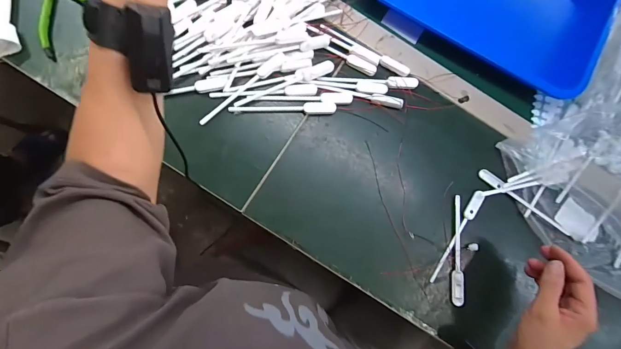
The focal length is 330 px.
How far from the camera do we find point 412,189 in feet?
1.52

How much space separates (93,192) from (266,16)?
310 mm

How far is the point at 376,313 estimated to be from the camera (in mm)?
560

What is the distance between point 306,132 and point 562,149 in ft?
1.21

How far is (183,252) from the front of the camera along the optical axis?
1130mm

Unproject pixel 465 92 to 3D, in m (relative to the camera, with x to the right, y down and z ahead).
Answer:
(0.229, -0.121, 0.492)

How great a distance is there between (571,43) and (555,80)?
2.60 inches

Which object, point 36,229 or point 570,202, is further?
point 570,202

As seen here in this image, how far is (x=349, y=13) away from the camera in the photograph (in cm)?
49.0

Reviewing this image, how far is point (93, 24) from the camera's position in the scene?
27.4 centimetres

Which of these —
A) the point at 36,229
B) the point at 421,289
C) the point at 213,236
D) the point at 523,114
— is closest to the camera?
the point at 36,229

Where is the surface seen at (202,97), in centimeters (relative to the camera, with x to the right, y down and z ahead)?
(-14.5, -10.3, 44.9)

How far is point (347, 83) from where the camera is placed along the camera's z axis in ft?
1.55

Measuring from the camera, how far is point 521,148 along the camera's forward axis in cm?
46.8

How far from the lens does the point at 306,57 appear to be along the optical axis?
46.8 centimetres

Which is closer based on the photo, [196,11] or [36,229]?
[36,229]

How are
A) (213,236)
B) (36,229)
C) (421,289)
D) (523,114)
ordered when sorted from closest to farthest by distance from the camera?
(36,229) → (421,289) → (523,114) → (213,236)

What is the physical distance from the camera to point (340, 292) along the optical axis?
578 millimetres

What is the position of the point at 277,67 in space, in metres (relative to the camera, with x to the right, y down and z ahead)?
(-0.046, -0.146, 0.457)

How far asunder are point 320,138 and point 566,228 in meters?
0.37

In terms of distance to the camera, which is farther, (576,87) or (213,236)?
(213,236)

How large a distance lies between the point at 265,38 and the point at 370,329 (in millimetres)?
487

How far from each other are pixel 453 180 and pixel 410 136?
0.09m
